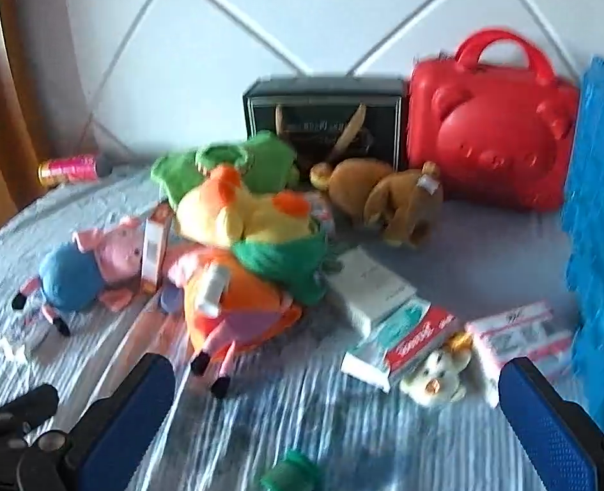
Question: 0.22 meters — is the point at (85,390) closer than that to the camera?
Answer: nope

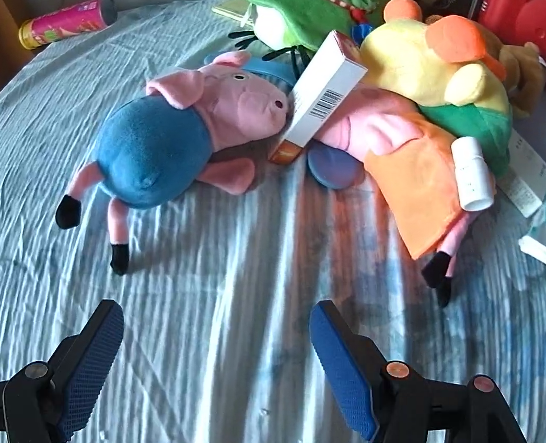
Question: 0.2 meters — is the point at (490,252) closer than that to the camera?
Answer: nope

